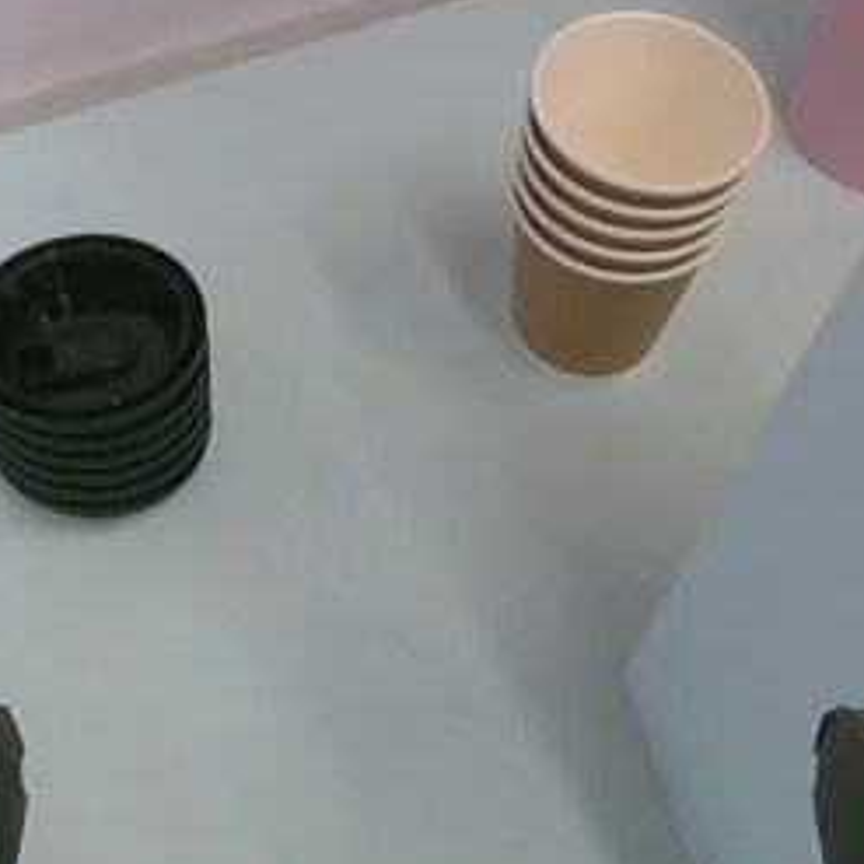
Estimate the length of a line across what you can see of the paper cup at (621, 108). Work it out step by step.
True size: about 8.6 cm
Endpoints: (533, 108), (767, 108)
Size in the image = 767 - 533 = 234 px
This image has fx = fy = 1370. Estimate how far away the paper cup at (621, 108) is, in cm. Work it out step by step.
Distance = focal length * true size / size in the image = 1370 * 8.6 / 234 = 50.4 cm
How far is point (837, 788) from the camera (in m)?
0.143
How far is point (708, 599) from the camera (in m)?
0.431
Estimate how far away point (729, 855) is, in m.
0.462
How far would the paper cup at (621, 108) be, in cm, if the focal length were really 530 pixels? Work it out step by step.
Distance = focal length * true size / size in the image = 530 * 8.6 / 234 = 19.5 cm
